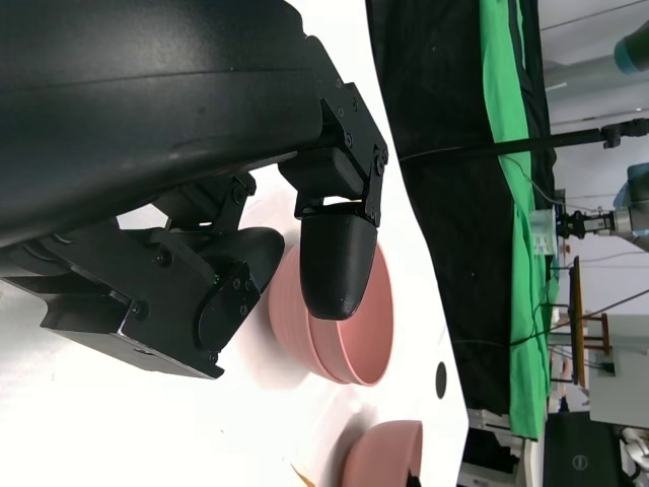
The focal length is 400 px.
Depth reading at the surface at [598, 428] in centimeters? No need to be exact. 133 cm
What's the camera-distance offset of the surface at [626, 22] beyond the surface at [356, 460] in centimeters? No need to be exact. 146 cm
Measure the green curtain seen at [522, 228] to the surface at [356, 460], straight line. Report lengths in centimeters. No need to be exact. 69 cm
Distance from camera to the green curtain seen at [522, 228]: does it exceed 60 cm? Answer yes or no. yes
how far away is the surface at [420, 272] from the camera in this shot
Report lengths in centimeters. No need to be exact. 61 cm
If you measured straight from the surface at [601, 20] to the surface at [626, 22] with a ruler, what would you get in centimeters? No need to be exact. 10 cm
